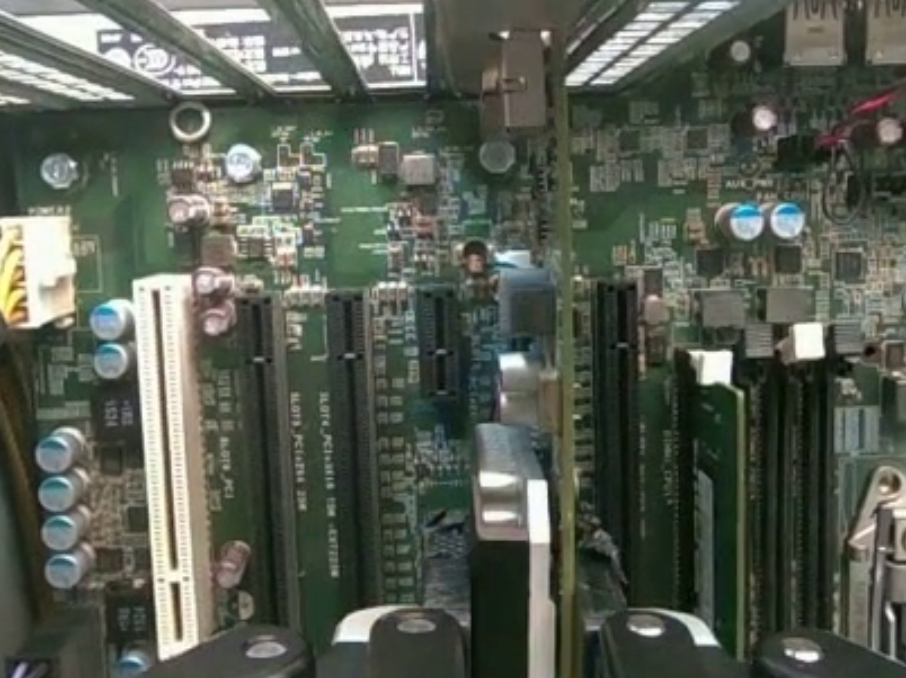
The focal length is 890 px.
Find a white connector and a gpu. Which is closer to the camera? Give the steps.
White connector: at (21, 273), depth ≈ 18.0 cm
Gpu: at (512, 600), depth ≈ 11.9 cm
Depths: 11.9 < 18.0
Answer: gpu
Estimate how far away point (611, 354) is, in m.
0.21
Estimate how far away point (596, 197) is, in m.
0.21
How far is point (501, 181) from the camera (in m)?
0.21
